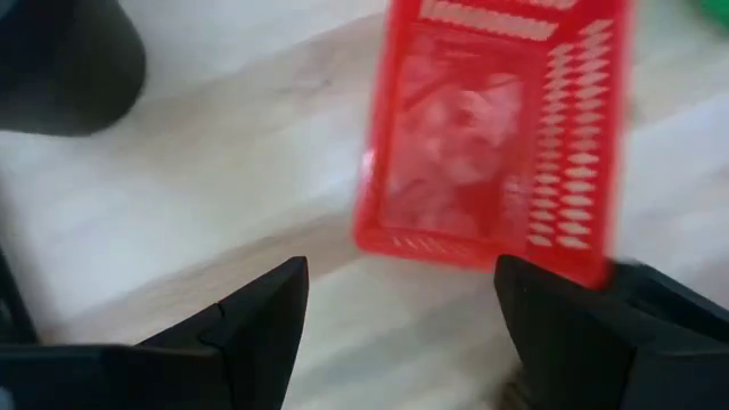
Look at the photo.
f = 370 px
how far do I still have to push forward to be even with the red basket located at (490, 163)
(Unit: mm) 121mm
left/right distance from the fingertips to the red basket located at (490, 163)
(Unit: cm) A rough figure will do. right by 6cm
